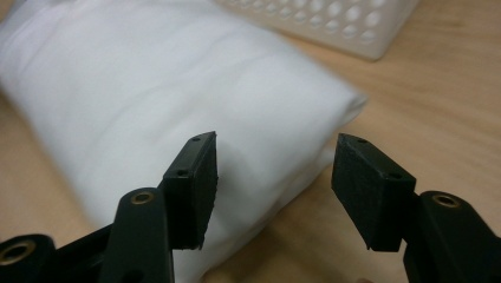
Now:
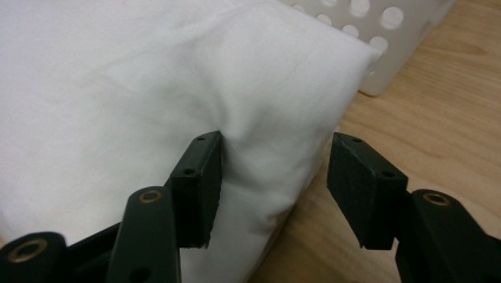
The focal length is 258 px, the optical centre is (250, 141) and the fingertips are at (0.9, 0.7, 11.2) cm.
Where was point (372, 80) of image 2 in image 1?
[370, 48]
